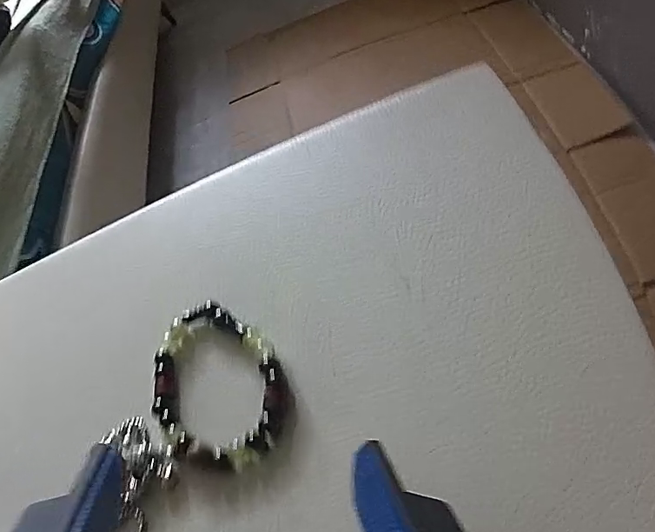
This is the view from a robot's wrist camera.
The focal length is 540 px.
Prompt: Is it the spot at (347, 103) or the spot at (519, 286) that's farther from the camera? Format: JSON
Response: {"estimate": "spot at (347, 103)"}

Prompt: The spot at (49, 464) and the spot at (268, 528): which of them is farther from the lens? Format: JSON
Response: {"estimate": "spot at (49, 464)"}

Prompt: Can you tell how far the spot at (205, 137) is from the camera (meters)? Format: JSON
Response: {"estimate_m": 1.104}

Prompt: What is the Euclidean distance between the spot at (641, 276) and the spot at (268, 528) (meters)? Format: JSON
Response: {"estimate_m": 0.632}

